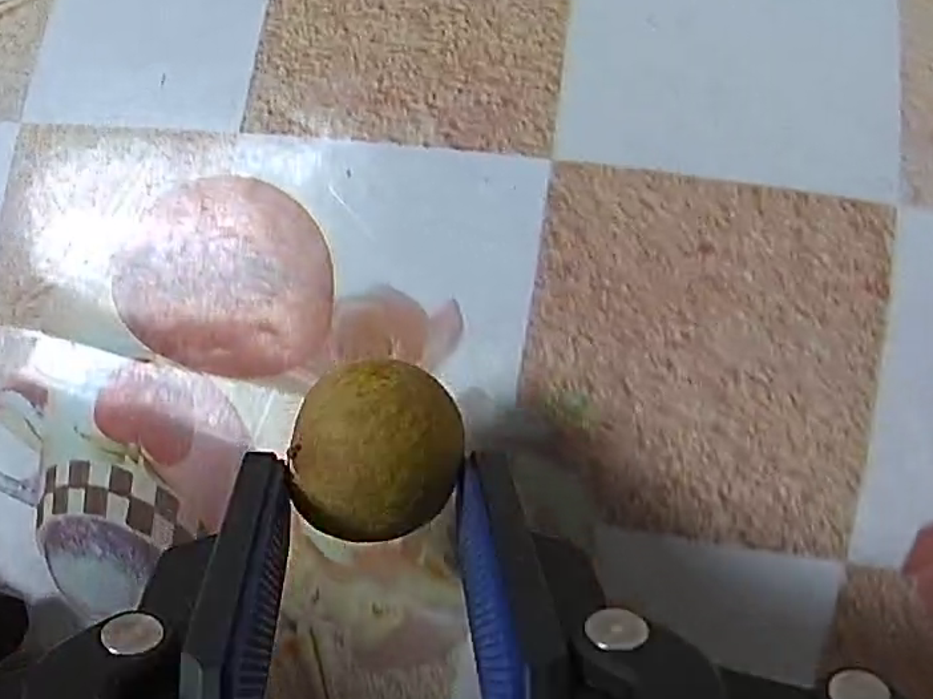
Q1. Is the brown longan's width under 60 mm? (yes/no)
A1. Yes

